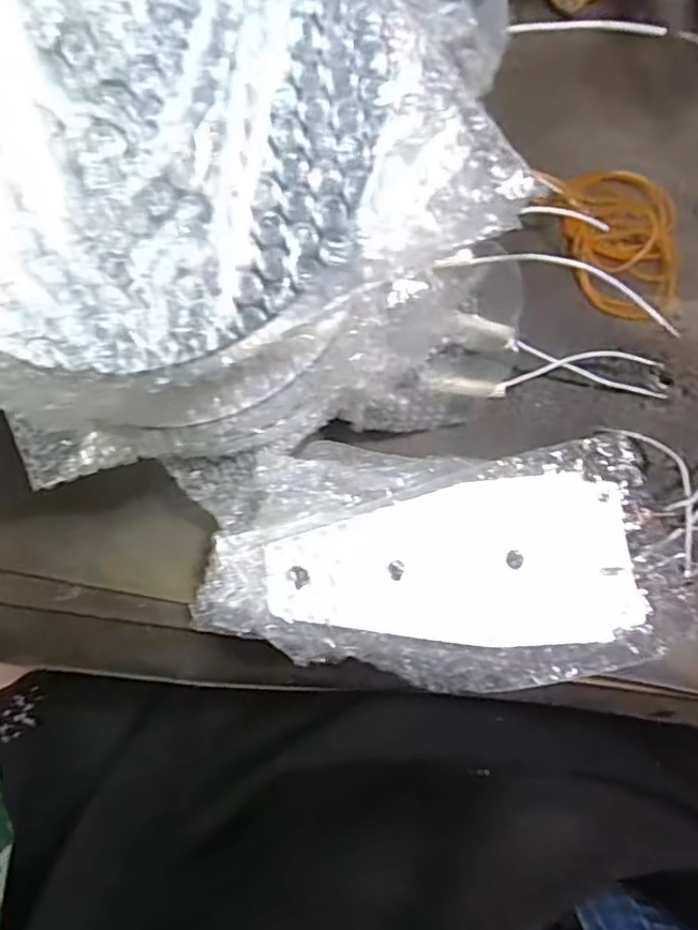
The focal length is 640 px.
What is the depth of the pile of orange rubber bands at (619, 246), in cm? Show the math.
Edges: (611, 170), (611, 317)
True size ≈ 7.5 cm
Size in pixels = 317 − 170 = 147 px
Distance from the camera = focal length × true size / size in pixels = 640 × 7.5 / 147 = 32.7 cm
